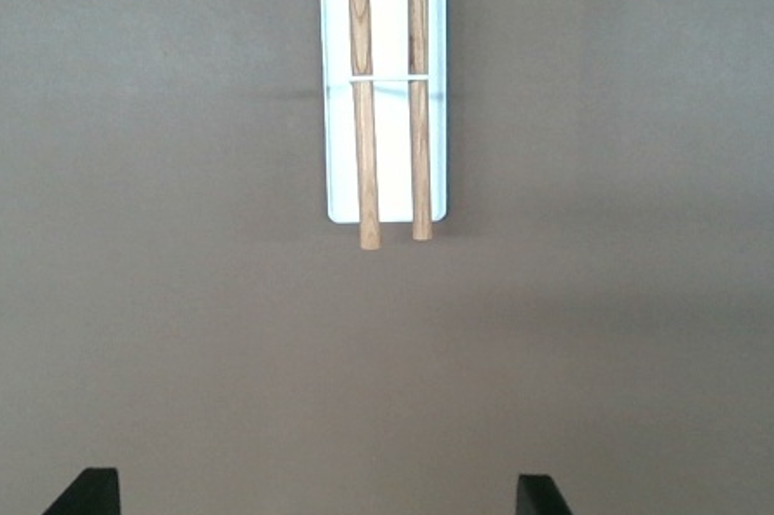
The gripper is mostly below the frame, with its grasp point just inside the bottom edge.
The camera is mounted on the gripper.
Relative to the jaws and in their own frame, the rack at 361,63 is 0.4 inches to the right, 6.6 inches up and 12.0 inches forward.
